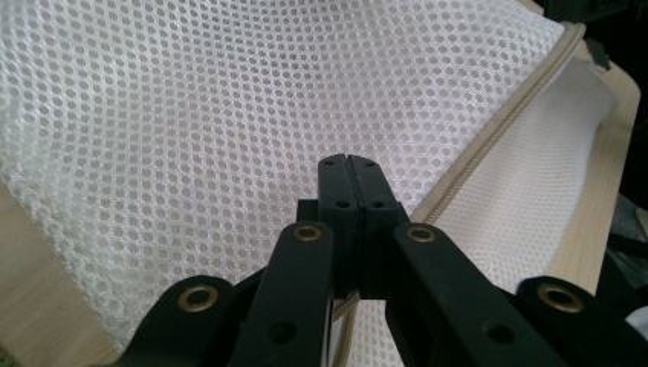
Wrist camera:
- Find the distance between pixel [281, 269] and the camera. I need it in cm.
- 6.4 cm from the camera.
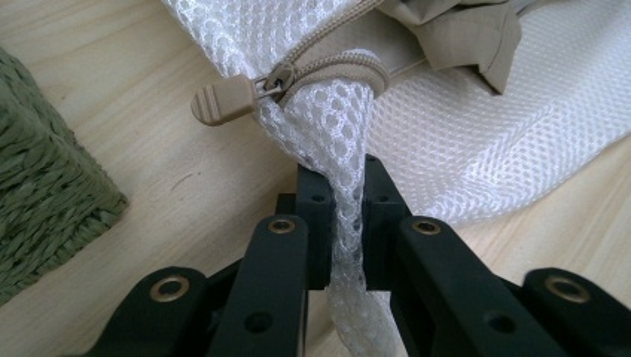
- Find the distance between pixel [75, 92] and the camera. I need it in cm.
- 12.4 cm from the camera.
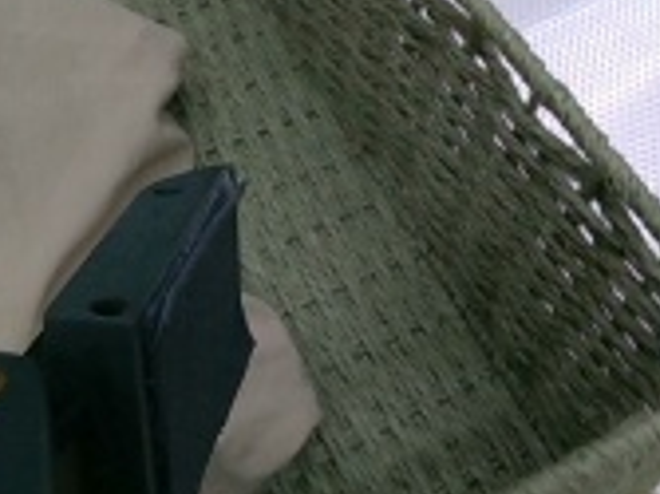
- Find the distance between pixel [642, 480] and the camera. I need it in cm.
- 18.6 cm from the camera.
